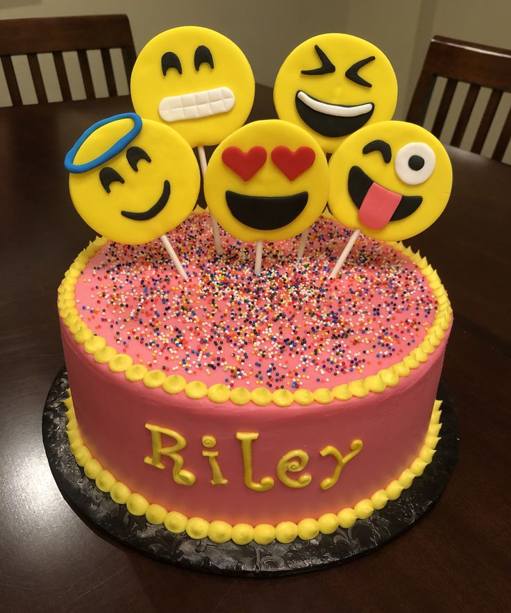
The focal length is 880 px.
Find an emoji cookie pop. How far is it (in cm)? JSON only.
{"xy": [193, 86], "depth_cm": 54.3}
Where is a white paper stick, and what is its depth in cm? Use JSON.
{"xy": [212, 219], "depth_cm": 56.3}
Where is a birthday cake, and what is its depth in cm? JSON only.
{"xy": [256, 298], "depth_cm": 53.6}
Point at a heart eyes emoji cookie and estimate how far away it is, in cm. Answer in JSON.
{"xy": [266, 182], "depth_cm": 51.5}
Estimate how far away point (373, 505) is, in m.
0.530
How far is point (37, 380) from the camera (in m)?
0.608
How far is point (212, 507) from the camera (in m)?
0.511
